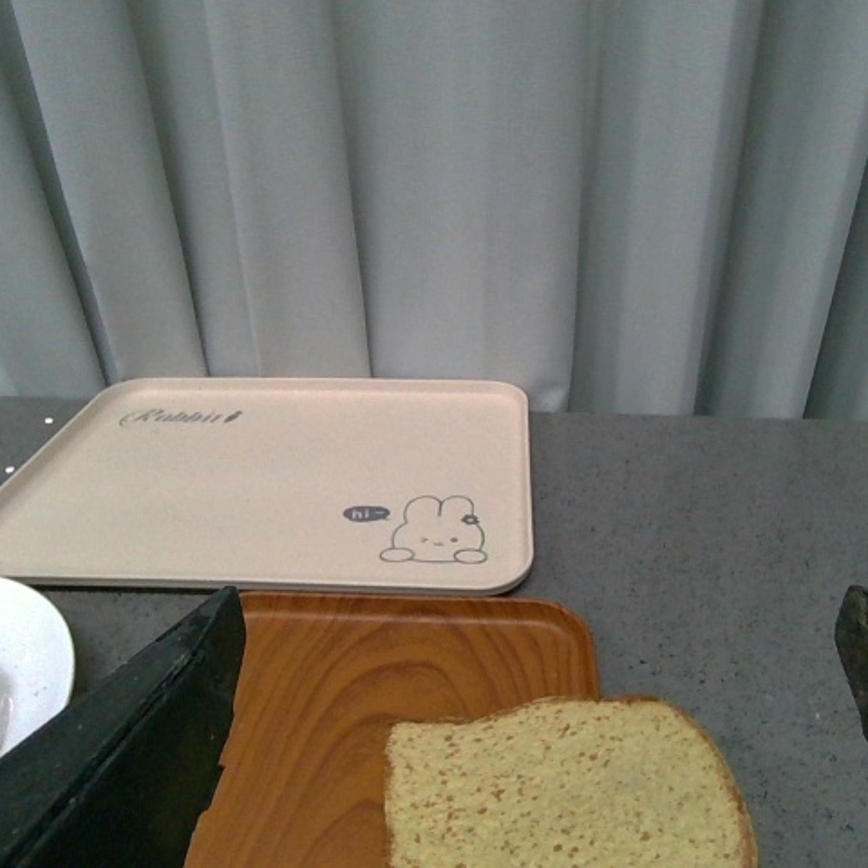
Determine the vertical component, in the gripper camera image, of the orange-brown tray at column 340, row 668's offset from the gripper's pointing line. Tell me briefly.
Estimate: 230 millimeters down.
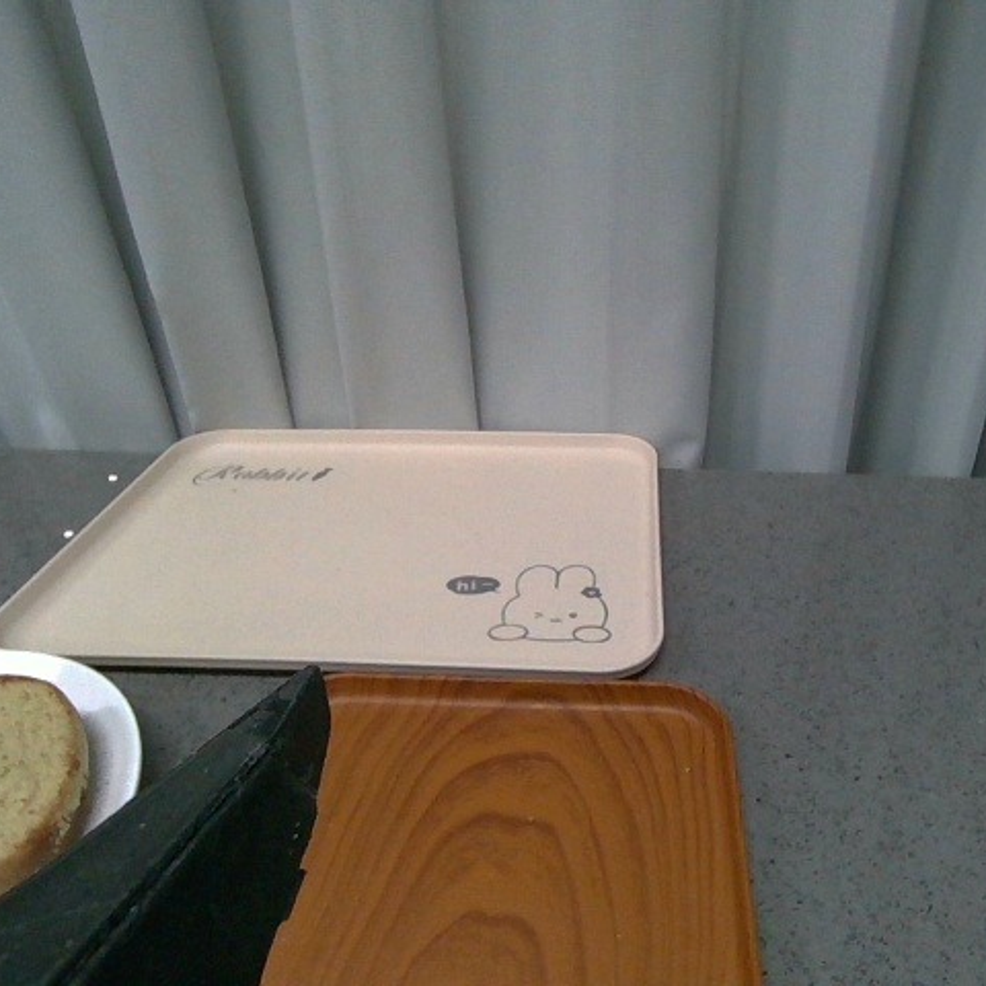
Determine the vertical component, in the gripper camera image, of the orange-brown tray at column 514, row 832's offset from the gripper's pointing line. Tell me briefly.
Estimate: 230 millimeters down.
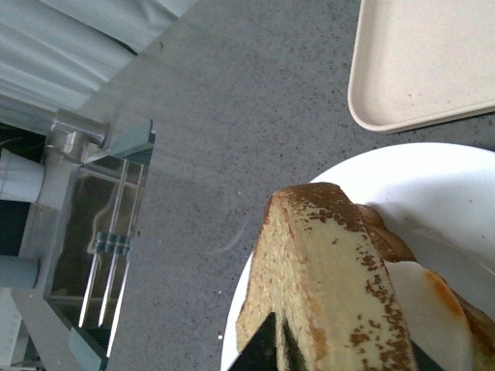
Determine the vertical component, in the gripper camera image, of the plate at column 483, row 218's offset from the gripper's pointing line. Tell me briefly.
Estimate: 3 millimeters up.
